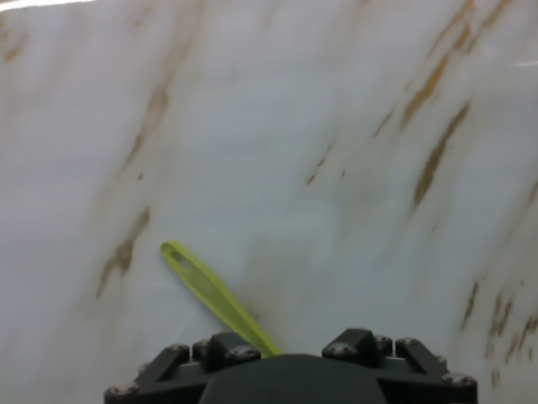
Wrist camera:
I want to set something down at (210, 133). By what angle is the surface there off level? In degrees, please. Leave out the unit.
0
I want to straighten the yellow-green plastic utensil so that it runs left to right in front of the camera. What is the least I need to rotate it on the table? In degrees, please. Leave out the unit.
44
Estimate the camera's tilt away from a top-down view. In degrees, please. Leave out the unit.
4
